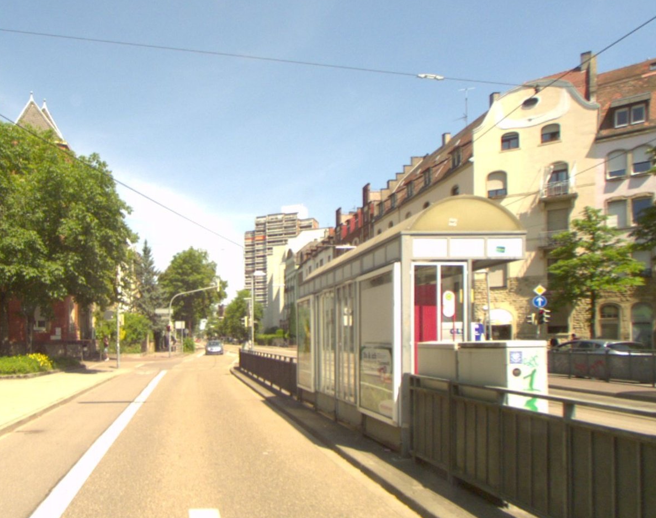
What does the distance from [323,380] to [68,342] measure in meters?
32.4

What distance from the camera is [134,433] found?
7860mm

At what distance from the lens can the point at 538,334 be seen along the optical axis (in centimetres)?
4257

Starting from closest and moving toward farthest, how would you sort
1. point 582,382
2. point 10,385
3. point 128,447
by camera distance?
point 128,447
point 10,385
point 582,382

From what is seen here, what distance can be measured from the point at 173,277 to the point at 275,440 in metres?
54.8

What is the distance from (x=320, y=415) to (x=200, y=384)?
8953mm

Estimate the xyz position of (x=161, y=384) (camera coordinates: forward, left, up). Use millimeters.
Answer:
(17141, 5963, -4439)

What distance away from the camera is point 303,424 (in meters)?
8.91

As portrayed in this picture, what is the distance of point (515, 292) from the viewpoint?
4346 centimetres

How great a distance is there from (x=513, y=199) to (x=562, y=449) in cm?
4275

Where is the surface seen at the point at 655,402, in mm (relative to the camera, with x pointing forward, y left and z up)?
(13243, -6809, -3277)

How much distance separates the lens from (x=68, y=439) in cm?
712

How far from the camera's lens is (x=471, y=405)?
4.62 m

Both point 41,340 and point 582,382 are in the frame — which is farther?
point 41,340

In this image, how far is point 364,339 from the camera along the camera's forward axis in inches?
276

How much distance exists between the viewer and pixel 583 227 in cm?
3934

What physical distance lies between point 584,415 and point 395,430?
292 inches

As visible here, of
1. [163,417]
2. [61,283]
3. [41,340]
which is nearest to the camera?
[163,417]

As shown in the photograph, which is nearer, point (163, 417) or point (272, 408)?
point (163, 417)

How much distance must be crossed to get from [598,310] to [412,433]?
130ft

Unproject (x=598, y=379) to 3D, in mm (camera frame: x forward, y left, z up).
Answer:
(17488, -7560, -3696)

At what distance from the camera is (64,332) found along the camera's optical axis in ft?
114

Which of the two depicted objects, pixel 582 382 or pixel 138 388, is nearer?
pixel 138 388
